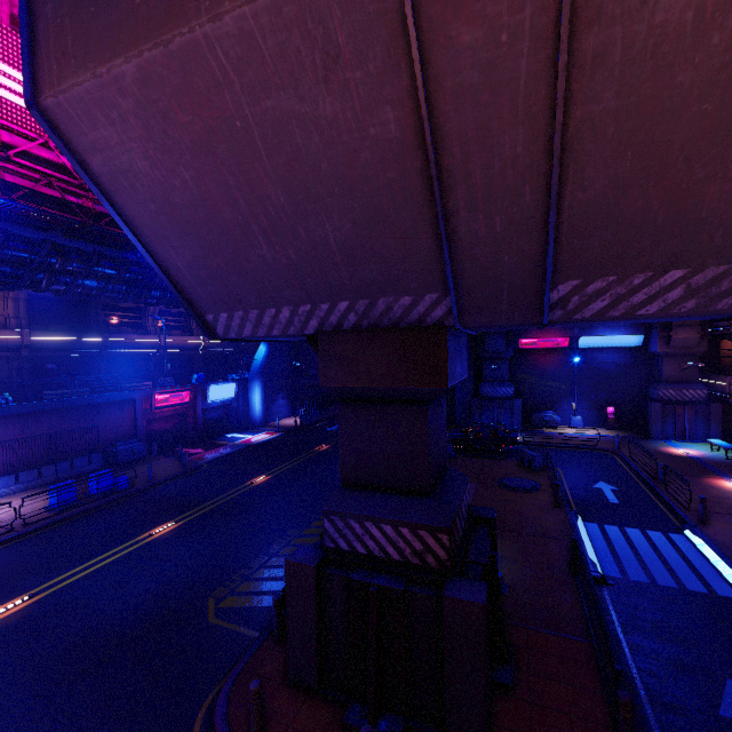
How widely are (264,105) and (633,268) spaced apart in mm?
5430

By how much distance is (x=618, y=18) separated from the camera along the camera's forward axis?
343 cm

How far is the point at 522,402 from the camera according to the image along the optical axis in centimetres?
3200

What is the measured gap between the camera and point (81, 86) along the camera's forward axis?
202 inches

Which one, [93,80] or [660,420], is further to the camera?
[660,420]

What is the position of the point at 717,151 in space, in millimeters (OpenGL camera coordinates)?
(3799, 2316, -3953)

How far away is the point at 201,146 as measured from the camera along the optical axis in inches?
211

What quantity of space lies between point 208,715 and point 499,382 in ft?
94.8

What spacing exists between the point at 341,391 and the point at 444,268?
131 inches

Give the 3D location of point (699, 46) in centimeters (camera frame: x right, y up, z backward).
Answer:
(312, 299, -343)

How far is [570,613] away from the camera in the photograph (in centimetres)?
959

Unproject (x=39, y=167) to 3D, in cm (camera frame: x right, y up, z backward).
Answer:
(-2076, 1261, -2327)

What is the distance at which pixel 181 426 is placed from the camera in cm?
3042

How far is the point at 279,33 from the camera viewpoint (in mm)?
4145

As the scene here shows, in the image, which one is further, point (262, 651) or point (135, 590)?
point (135, 590)

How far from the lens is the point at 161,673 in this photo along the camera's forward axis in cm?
832

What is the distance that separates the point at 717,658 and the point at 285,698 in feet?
31.8

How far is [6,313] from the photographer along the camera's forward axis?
24.1m

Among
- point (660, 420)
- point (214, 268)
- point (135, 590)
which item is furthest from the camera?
point (660, 420)

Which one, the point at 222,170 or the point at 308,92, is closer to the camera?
the point at 308,92

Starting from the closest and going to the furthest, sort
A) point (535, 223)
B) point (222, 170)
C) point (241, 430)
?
point (535, 223), point (222, 170), point (241, 430)

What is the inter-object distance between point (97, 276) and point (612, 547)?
1012 inches

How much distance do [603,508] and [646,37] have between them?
1770cm
